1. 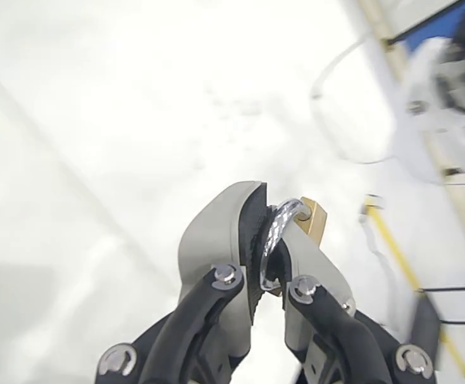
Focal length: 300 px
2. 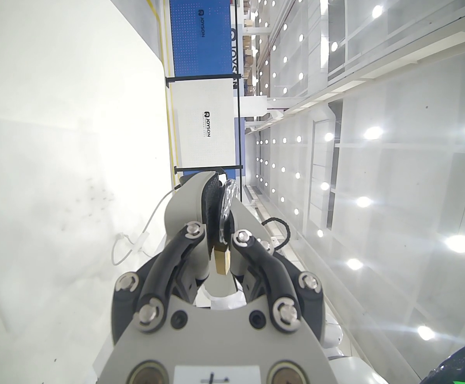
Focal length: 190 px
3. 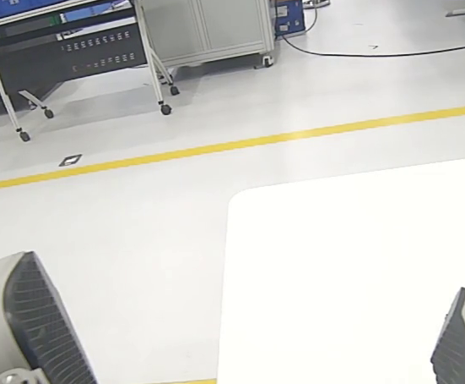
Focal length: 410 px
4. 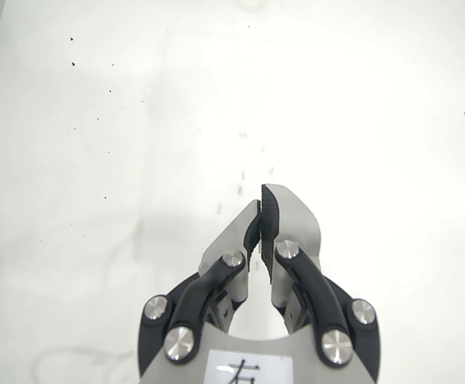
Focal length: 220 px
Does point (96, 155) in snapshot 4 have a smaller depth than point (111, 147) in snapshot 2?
Yes.
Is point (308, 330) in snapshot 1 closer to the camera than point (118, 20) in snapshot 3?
Yes.
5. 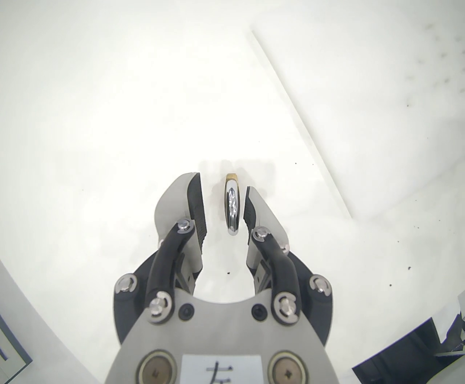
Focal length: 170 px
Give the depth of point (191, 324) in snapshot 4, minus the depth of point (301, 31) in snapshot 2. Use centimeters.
-472.6 cm.
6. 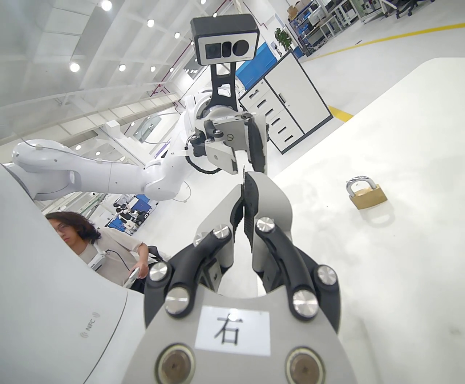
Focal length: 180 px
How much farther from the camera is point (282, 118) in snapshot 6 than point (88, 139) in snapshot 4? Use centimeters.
193.8 cm.
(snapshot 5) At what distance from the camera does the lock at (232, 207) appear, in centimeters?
12.7 cm.
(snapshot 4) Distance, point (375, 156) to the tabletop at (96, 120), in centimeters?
25.1 cm.
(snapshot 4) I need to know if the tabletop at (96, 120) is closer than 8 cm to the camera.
No.
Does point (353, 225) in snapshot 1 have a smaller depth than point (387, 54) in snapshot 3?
Yes.
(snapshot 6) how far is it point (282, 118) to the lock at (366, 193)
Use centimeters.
206.9 cm.
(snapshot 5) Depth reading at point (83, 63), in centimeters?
15.2 cm.
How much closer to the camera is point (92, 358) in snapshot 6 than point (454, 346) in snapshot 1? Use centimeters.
207.4 cm.
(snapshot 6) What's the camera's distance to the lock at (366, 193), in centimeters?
25.6 cm.
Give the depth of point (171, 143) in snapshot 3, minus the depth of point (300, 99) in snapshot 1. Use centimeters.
216.2 cm.
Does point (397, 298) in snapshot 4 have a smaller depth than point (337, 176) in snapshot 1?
Yes.
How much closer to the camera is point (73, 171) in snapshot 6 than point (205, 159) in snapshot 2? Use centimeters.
266.7 cm.
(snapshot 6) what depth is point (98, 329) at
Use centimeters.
25.8 cm.
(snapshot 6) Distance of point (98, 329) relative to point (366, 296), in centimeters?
40.0 cm.
